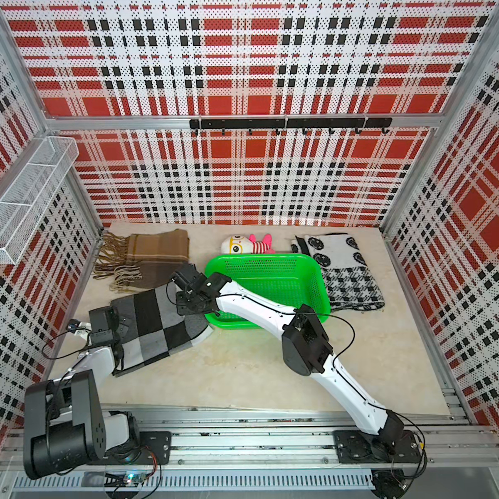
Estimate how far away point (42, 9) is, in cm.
72.0
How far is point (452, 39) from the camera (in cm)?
77.4
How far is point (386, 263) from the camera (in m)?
1.133
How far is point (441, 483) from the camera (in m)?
0.707
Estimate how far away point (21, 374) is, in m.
0.827
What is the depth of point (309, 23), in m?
0.743
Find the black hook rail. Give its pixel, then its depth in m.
(275, 124), 0.903 m
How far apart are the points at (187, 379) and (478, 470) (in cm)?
76.0
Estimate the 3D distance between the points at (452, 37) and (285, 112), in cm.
44.0
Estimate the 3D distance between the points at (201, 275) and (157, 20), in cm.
62.7
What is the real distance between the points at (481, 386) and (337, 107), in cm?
87.0
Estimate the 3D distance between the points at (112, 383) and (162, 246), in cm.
49.5
